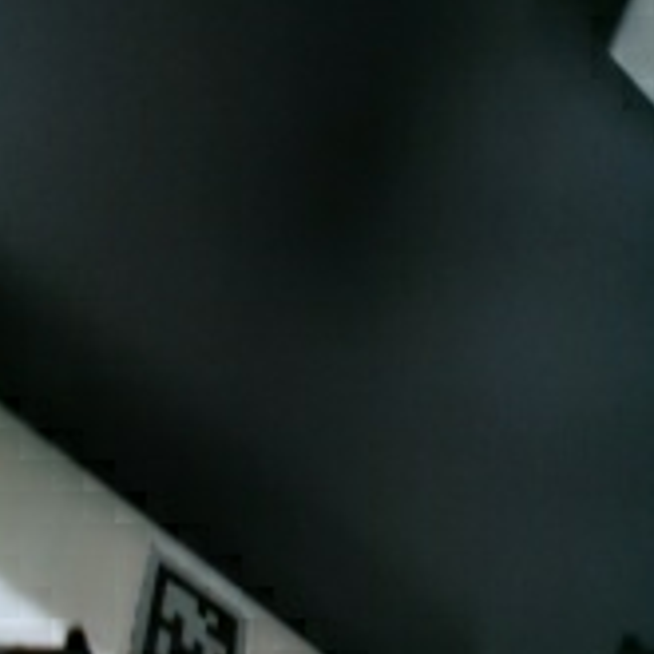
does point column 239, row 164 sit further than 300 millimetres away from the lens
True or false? false
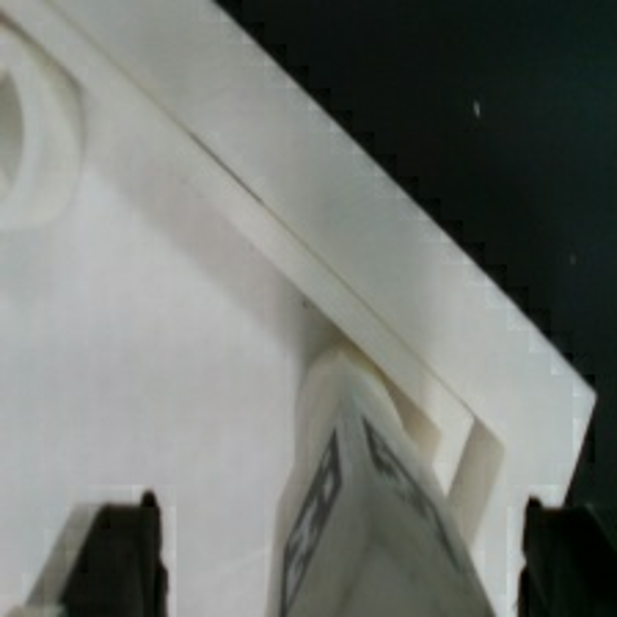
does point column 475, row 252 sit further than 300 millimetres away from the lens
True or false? false
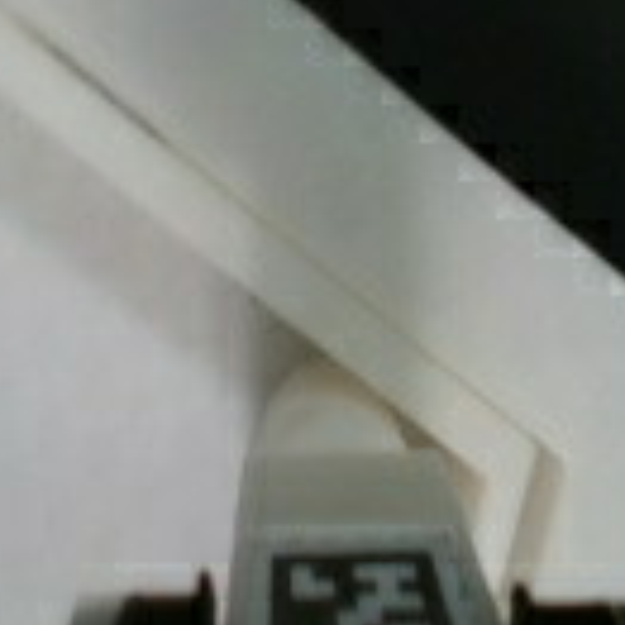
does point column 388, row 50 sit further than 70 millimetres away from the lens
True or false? true
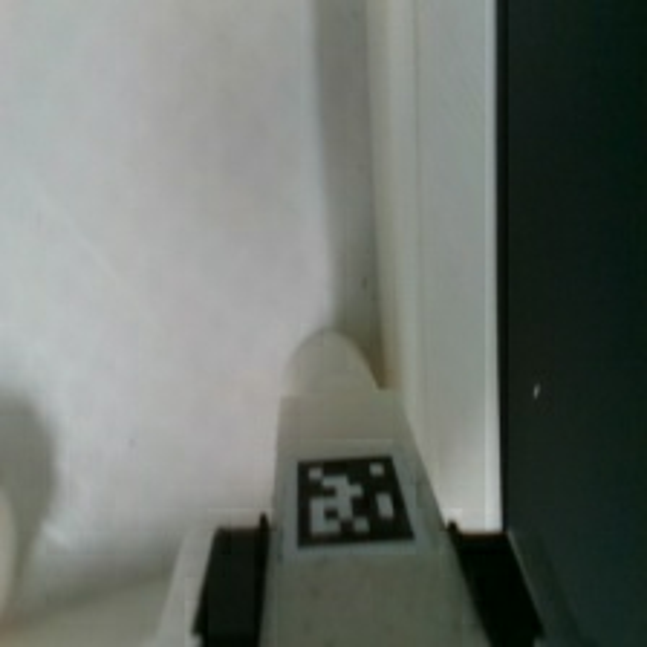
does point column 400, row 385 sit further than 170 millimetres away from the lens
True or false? false
